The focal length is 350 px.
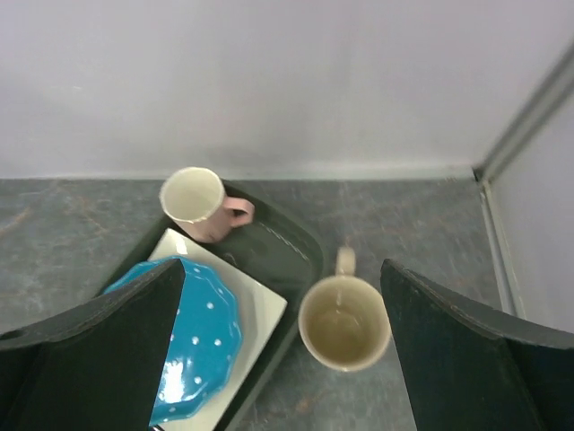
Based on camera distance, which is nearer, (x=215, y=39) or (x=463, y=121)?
(x=215, y=39)

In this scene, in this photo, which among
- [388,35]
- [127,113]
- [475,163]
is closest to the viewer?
[388,35]

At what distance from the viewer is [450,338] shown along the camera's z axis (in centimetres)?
8.8

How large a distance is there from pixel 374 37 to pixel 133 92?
0.990 ft

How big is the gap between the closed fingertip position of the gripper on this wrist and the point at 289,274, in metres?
0.369

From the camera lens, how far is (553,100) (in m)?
0.407

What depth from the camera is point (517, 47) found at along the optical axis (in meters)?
0.376

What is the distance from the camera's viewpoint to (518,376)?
63 mm

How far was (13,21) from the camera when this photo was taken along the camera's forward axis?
1.187ft

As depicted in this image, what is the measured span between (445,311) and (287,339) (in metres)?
0.357

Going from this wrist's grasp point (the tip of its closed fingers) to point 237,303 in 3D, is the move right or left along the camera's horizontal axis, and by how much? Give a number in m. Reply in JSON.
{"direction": "left", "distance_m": 0.059}

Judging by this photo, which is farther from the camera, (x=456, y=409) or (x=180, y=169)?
(x=180, y=169)

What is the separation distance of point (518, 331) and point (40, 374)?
0.298 ft

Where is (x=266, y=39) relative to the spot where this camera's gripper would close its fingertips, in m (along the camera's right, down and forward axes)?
(-0.018, -0.211, 0.227)

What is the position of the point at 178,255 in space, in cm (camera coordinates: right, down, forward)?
(-15.2, 5.5, 49.6)

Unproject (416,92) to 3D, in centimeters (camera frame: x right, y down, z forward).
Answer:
(16.5, -15.7, 44.0)

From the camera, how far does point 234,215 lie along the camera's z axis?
517 millimetres

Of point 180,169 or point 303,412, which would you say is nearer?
point 303,412

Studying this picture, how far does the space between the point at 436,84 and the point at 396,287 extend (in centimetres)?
38.1

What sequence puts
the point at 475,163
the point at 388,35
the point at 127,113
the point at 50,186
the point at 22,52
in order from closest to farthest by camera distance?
the point at 388,35 → the point at 22,52 → the point at 127,113 → the point at 475,163 → the point at 50,186

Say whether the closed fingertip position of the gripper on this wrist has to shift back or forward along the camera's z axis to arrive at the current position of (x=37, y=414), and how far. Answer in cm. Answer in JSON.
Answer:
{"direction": "back", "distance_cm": 8.5}

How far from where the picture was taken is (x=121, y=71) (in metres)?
0.418

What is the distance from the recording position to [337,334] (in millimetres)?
445

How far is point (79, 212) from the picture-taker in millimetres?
597

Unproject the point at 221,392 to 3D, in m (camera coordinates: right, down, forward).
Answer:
(-0.078, 0.217, 0.429)

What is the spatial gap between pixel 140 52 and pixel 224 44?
98 millimetres

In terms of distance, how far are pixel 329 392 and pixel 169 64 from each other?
0.451 m
